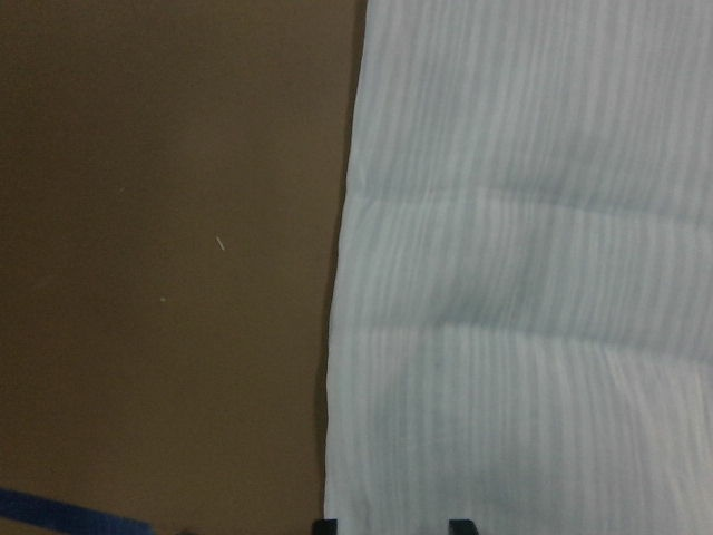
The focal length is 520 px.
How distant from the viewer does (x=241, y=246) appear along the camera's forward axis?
0.569 feet

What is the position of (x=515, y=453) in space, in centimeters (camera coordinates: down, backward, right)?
(5.6, -15.8, 4.8)

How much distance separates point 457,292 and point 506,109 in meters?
0.061

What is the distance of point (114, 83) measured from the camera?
0.590ft

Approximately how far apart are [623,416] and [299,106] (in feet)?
0.465

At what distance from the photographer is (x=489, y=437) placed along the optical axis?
0.523ft

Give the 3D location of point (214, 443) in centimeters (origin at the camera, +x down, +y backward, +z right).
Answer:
(5.7, -17.1, -4.7)

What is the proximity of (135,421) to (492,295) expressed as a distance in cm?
12.5

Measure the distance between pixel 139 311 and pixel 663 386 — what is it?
169 millimetres

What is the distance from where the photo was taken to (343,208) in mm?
171

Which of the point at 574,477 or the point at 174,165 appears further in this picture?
the point at 174,165

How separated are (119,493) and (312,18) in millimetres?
172

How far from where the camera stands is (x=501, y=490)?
159 millimetres

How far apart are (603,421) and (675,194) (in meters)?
0.075

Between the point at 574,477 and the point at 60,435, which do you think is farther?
the point at 60,435

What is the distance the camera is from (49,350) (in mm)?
177

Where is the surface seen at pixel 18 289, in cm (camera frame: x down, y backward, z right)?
(0.6, -17.9, -11.7)

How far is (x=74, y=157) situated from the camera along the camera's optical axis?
18.0cm

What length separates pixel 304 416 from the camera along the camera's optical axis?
6.65 inches

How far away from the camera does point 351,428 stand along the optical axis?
165 mm
